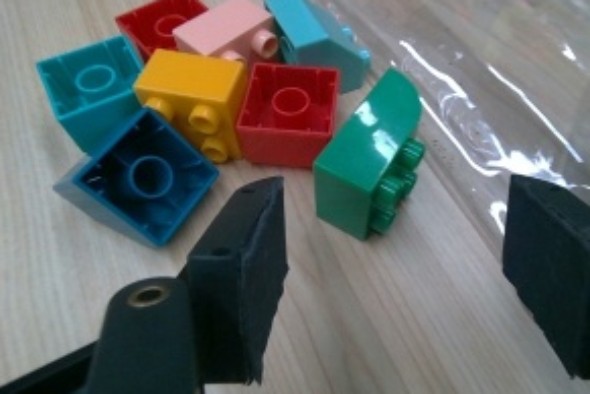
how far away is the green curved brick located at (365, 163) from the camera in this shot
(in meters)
0.13
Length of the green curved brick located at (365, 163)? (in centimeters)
5
